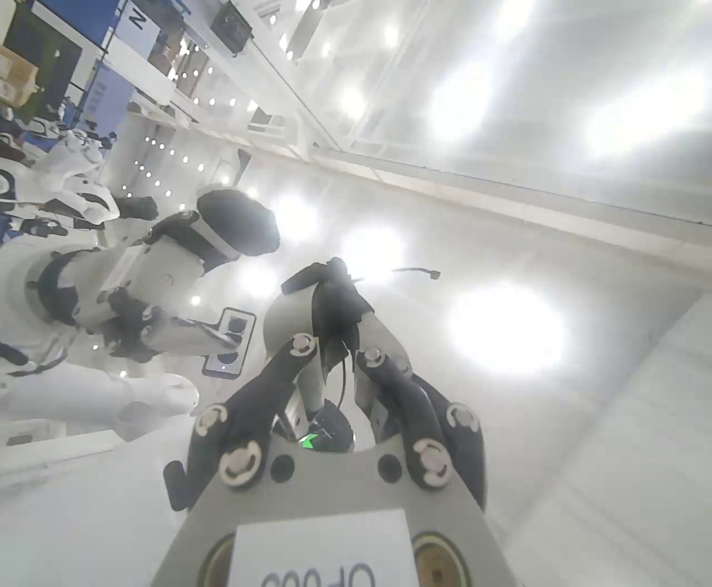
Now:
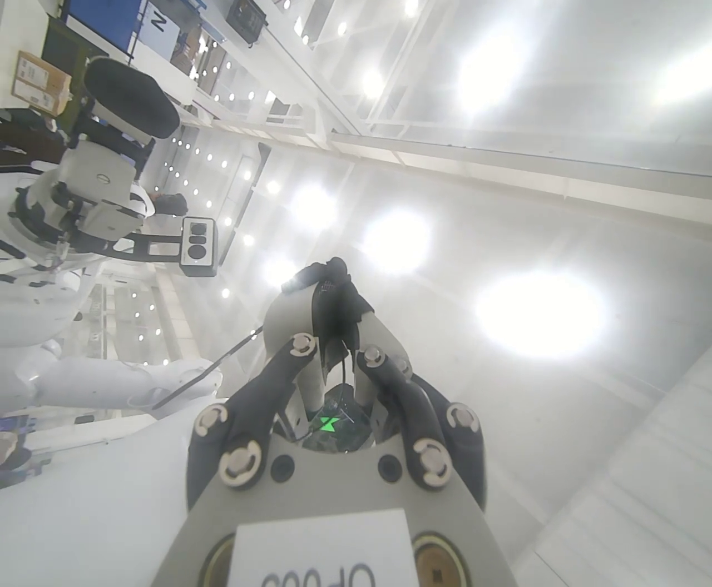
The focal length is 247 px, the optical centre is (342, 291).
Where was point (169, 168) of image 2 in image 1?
[139, 167]
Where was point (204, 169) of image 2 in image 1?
[179, 171]
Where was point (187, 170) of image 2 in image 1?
[159, 171]
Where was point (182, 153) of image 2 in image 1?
[155, 153]
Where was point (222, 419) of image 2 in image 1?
on the gripper
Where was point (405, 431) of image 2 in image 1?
on the gripper
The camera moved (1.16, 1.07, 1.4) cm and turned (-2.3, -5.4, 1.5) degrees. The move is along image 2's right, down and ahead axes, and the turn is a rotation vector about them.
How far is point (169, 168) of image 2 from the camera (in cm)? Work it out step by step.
Same point in image 1: (139, 167)
Lens distortion: small
With the camera's turn undone = (139, 167) rotated by (2.3, 5.4, -1.5) degrees = (169, 168)
Shift in x = 169 - 169 = 0 px, too small to triangulate
Estimated depth ≈ 691.1 cm
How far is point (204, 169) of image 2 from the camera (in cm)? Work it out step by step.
Same point in image 1: (179, 171)
Lens distortion: small
With the camera's turn undone = (179, 171) rotated by (2.3, 5.4, -1.5) degrees = (205, 170)
Shift in x = 205 - 204 = 1 px, too small to triangulate
Estimated depth ≈ 638.9 cm
